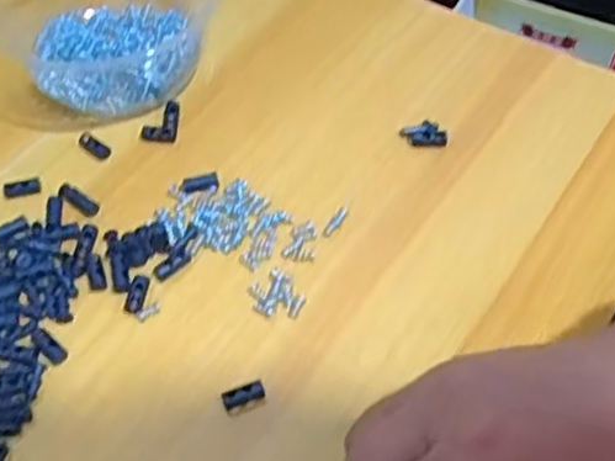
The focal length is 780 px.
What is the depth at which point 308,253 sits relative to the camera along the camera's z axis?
375mm

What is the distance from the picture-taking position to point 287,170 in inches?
16.05

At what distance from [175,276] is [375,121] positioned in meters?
0.14

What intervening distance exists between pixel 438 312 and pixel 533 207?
0.258ft

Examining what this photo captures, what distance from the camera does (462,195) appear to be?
15.64 inches

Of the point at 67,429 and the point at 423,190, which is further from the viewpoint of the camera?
the point at 423,190

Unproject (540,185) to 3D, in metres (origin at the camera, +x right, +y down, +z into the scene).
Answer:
(0.118, -0.023, 0.398)

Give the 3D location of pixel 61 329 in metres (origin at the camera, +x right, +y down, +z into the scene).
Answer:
(-0.112, 0.045, 0.350)

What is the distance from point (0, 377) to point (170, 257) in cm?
9.3

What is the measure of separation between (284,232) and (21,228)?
0.13 metres

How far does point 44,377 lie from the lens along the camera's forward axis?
336mm

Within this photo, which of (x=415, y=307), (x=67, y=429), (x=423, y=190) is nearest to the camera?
(x=67, y=429)

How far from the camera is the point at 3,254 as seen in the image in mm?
374

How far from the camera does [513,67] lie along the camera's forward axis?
0.43m

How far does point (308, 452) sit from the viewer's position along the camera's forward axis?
31.9cm

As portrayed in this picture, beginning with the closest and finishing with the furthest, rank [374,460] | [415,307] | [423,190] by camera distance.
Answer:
[374,460]
[415,307]
[423,190]

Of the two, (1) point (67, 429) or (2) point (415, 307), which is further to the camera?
(2) point (415, 307)

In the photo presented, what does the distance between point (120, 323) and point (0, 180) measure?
11.3cm

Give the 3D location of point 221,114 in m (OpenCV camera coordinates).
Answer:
(-0.048, -0.065, 0.432)

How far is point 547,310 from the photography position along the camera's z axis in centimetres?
35.8

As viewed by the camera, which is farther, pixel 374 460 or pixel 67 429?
pixel 67 429

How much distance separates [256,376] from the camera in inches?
13.25

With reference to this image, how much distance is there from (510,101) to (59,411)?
10.81 inches
